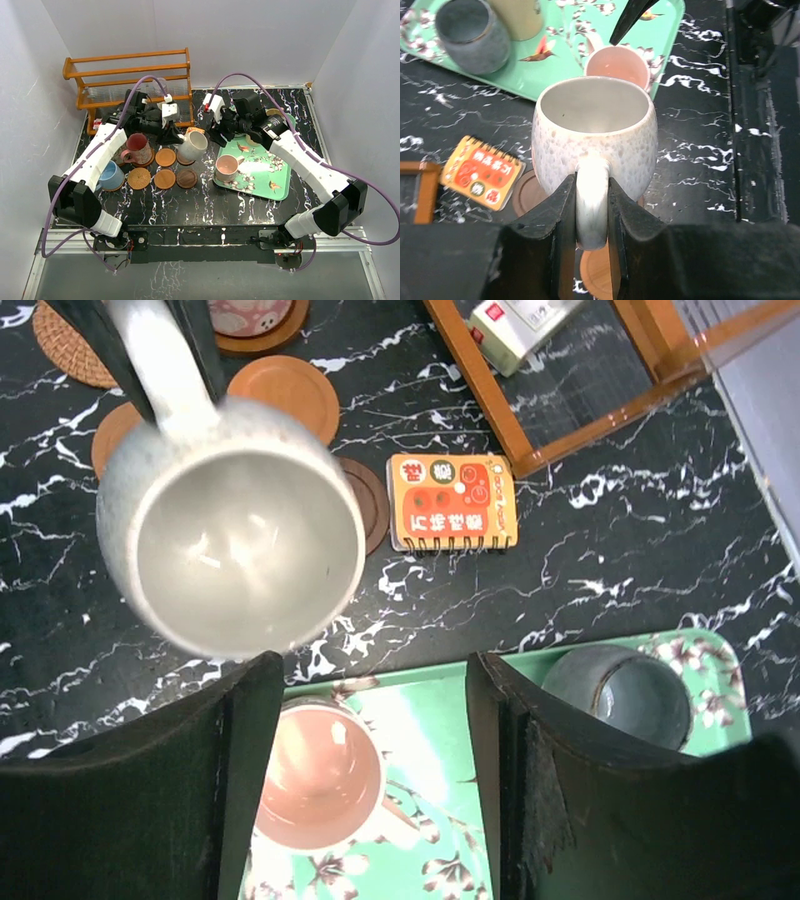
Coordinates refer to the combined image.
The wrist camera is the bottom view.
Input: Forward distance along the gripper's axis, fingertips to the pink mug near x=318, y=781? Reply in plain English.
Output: About 0.053 m.
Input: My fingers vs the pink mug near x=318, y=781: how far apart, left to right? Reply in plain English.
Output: 0.054 m left, roughly.
